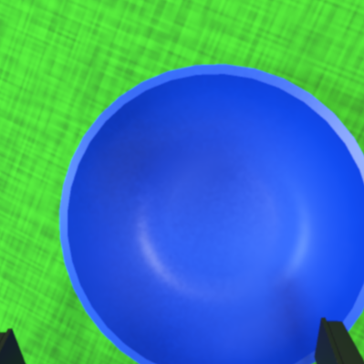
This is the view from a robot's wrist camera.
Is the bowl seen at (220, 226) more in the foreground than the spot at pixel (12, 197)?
Yep
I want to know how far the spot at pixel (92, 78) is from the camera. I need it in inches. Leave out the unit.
6.4
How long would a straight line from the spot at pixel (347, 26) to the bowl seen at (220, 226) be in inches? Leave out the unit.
3.4
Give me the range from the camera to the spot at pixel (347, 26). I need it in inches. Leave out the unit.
5.4
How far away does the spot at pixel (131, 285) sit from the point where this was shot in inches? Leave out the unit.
6.0
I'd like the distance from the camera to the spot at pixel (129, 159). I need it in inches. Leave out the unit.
5.9
